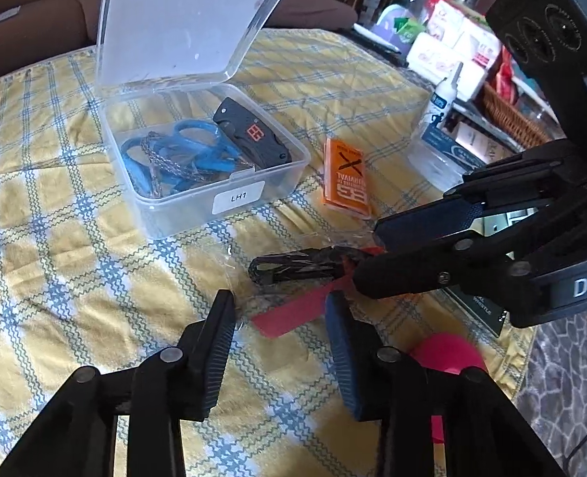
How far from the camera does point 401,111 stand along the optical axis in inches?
13.03

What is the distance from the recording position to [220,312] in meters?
0.103

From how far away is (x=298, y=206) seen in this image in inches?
6.87

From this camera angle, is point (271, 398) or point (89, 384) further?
point (271, 398)

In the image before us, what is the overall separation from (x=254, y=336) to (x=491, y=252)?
97 mm

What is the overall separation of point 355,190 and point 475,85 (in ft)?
1.677

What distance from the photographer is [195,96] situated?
188 millimetres

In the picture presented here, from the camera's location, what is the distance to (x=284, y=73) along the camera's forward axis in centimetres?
30.4

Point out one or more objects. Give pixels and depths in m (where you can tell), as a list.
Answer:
- open box (186, 213): 0.131 m
- knife (254, 131): 0.181 m
- checked table (18, 227)

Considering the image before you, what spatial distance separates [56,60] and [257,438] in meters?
0.415

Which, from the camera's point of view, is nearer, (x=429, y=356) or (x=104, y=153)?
(x=429, y=356)

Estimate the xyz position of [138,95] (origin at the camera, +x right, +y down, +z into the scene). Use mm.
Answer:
(-115, -107, 182)

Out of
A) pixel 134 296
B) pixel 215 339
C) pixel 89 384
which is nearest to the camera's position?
pixel 89 384

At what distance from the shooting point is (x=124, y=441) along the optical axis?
0.260 ft

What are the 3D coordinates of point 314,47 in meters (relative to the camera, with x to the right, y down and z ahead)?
(0.036, -0.303, 0.403)

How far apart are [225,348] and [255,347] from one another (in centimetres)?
2.3

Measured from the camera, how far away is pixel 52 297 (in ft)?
0.323

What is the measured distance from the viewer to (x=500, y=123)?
0.461 m
